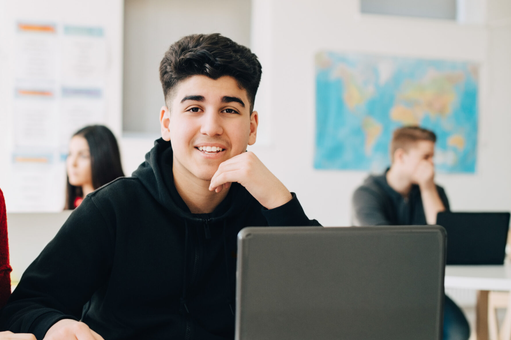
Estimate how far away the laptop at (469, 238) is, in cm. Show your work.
Edges: (436, 221), (509, 221)
Physical span: about 28.0 cm
Span in the image = 509 - 436 = 73 px
Focal length: about 630 px
Depth = focal length * physical span / span in the image = 630 * 28.0 / 73 = 241.6 cm
